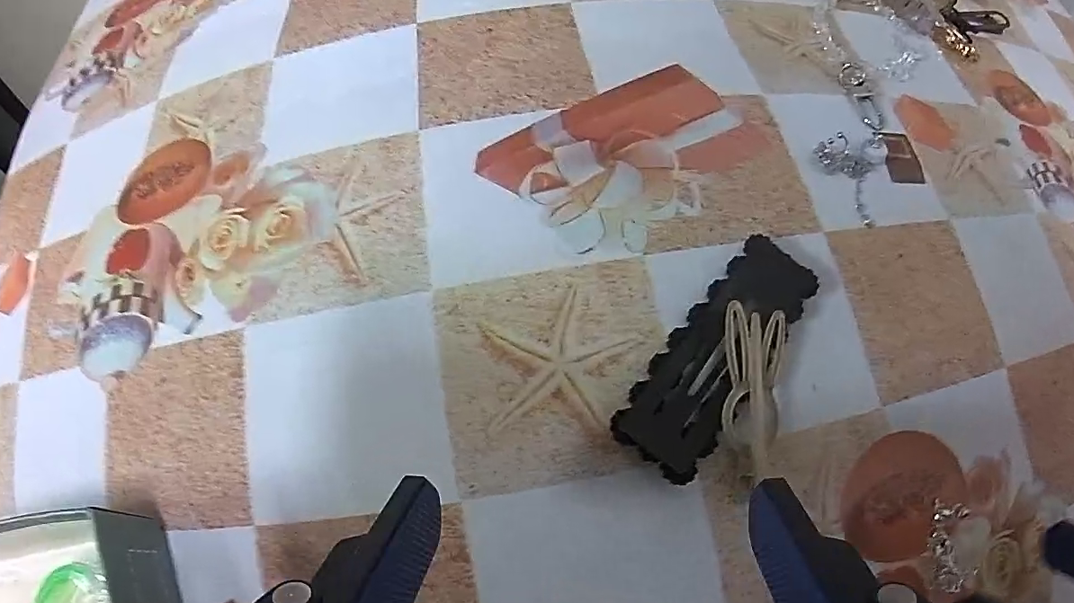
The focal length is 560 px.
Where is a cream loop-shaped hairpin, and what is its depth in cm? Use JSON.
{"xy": [752, 365], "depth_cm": 15.4}
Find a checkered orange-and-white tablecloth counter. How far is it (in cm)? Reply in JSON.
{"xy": [370, 104], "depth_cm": 18.5}
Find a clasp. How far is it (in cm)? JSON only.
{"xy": [868, 109], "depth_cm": 20.3}
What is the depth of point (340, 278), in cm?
16.3
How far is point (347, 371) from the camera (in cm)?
15.4
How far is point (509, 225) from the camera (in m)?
0.17
